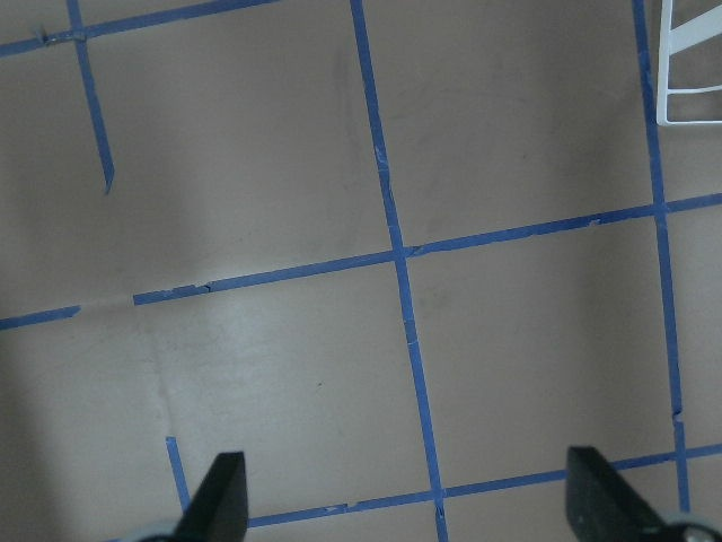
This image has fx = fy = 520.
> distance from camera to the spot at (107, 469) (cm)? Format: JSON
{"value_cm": 51.2}
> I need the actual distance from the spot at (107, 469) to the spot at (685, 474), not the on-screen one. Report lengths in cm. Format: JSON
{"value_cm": 56.1}
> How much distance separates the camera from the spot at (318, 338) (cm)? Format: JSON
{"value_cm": 49.1}
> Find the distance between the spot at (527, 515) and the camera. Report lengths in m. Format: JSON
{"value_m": 0.512}
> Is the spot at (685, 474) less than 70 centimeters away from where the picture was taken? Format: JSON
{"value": true}
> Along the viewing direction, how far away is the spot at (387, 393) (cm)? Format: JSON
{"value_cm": 49.7}
